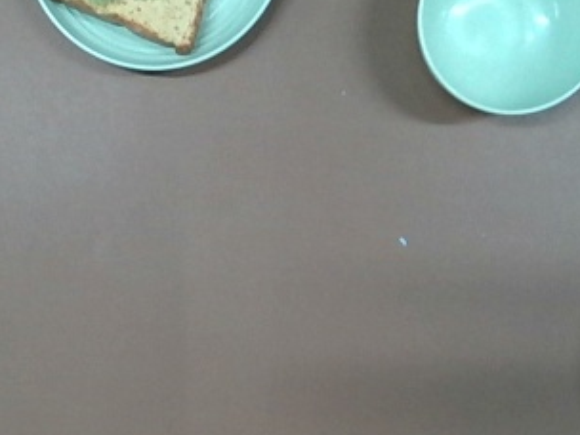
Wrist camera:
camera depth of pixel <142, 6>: 56.2 cm
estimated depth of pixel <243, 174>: 58.9 cm
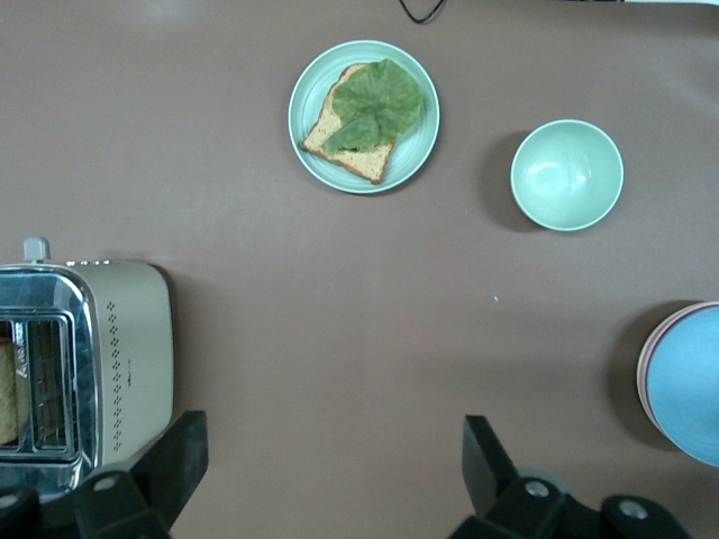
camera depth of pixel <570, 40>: 57.2 cm
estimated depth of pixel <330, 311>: 60.8 cm
